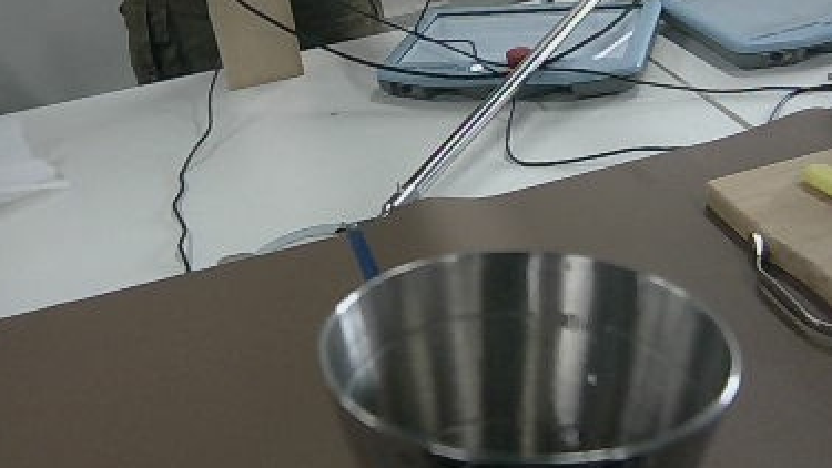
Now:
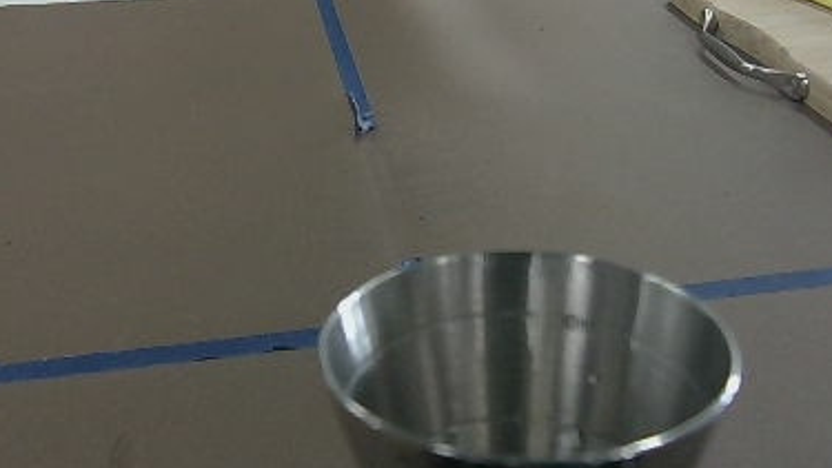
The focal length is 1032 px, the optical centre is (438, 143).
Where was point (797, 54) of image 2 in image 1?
out of view
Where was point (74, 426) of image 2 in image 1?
out of view
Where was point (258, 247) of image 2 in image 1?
out of view
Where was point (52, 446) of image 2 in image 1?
out of view
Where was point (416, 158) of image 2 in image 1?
out of view
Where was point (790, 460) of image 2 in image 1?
out of view
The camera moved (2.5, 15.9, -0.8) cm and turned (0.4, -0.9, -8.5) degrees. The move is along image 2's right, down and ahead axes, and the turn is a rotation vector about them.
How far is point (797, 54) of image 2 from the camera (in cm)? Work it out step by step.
Same point in image 1: out of view, so can't triangulate
Depth by eye: about 51.3 cm
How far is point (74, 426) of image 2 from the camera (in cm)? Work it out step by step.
Same point in image 1: out of view, so can't triangulate
Depth by eye: about 29.2 cm
